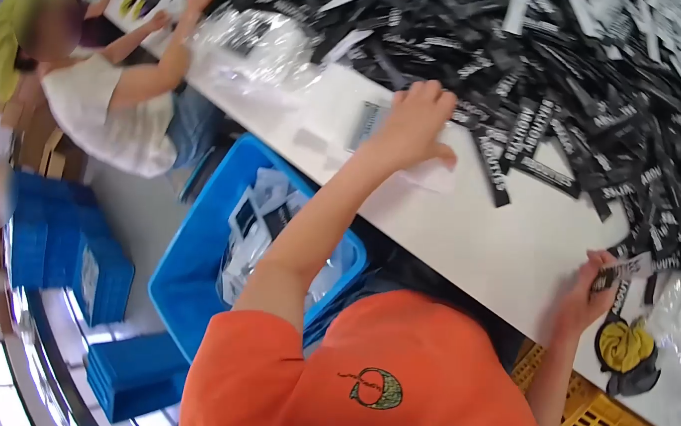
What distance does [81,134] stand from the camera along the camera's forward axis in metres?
0.567

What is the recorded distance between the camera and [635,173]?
0.291 m

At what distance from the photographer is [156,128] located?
2.406 ft

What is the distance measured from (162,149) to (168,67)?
0.242 m

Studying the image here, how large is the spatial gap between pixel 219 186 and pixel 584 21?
84.4 cm

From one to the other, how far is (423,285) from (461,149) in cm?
25.3

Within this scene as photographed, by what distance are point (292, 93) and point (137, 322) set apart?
7.053 feet

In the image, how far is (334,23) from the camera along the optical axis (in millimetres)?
446

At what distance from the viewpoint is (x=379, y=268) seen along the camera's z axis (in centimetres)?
60.8

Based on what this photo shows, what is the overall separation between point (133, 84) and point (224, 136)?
1.305ft

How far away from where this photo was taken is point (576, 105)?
32.9cm

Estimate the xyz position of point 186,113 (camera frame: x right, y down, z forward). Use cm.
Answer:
(-46.5, -28.8, 79.5)

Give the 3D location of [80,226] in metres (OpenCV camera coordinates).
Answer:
(-2.054, 0.152, 1.750)

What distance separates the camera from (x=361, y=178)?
1.162 ft

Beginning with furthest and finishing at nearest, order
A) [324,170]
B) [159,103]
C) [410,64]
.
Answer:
1. [159,103]
2. [324,170]
3. [410,64]

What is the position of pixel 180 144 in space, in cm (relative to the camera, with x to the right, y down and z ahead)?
(-48.5, -19.7, 81.2)

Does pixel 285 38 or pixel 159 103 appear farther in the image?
pixel 159 103

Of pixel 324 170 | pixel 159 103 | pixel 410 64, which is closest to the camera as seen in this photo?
pixel 410 64

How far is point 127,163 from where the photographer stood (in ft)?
2.460

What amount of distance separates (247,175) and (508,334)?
0.734 meters

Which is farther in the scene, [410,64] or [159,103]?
[159,103]

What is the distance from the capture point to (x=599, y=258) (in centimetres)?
27.4
